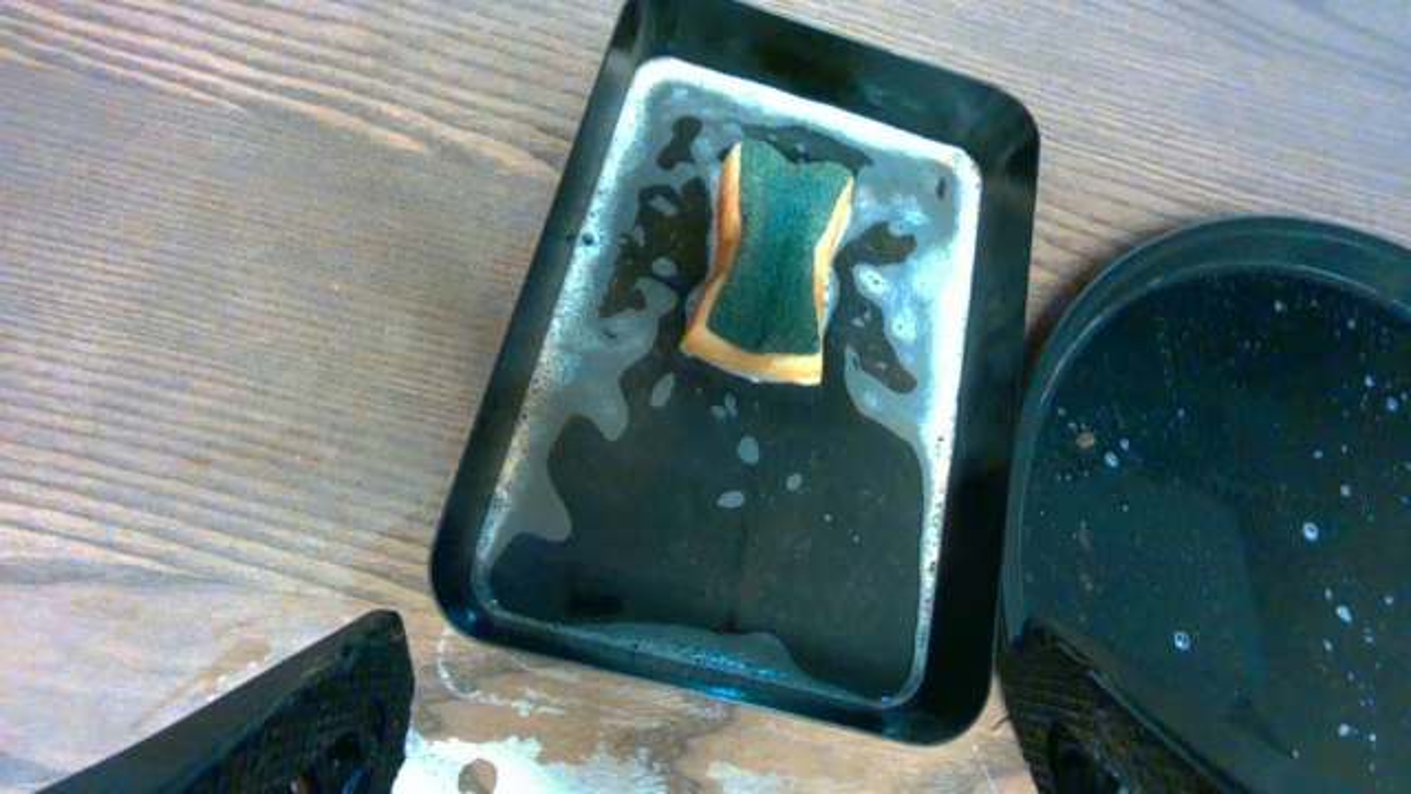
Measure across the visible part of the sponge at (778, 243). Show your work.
Real span: about 8.8 cm
Edge pixels: (748, 375), (796, 167)
Span in the image = sqrt((796 - 748)^2 + (375 - 167)^2) = 213 px
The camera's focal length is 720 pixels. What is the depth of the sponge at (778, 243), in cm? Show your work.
Distance = focal length * real span / span in the image = 720 * 8.8 / 213 = 29.7 cm
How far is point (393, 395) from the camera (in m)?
0.269
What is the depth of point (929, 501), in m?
0.288
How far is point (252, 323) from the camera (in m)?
0.267
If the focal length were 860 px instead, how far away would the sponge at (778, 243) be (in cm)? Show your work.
Distance = focal length * real span / span in the image = 860 * 8.8 / 213 = 35.5 cm
